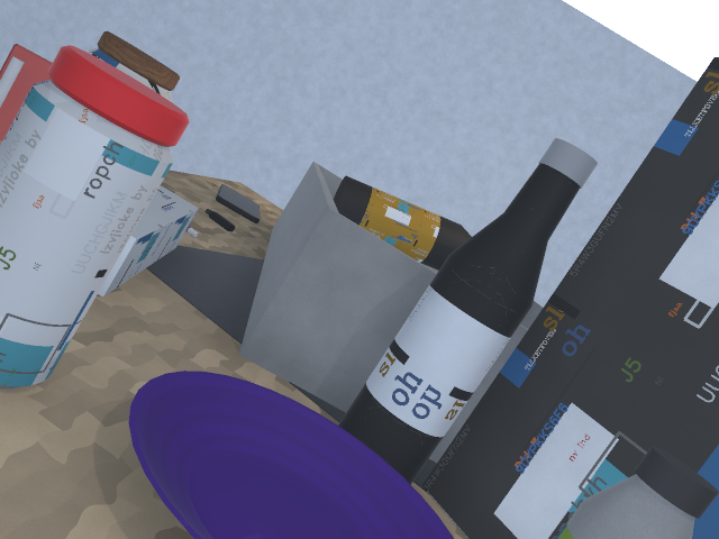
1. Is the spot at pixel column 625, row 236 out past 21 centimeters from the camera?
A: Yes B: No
A: Yes
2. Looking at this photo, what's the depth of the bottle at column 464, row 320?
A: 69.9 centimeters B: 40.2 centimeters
B: 40.2 centimeters
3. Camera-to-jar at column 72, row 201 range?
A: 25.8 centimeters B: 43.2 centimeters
A: 25.8 centimeters
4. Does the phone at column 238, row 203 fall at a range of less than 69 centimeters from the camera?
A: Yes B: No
B: No
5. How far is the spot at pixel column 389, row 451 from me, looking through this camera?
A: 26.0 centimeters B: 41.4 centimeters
B: 41.4 centimeters
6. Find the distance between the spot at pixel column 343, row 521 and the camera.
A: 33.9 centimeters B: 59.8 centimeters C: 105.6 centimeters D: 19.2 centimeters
A: 33.9 centimeters
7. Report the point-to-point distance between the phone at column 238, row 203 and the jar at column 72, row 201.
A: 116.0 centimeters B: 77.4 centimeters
B: 77.4 centimeters
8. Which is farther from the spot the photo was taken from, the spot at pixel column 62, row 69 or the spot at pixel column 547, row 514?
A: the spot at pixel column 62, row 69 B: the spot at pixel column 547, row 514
B: the spot at pixel column 547, row 514
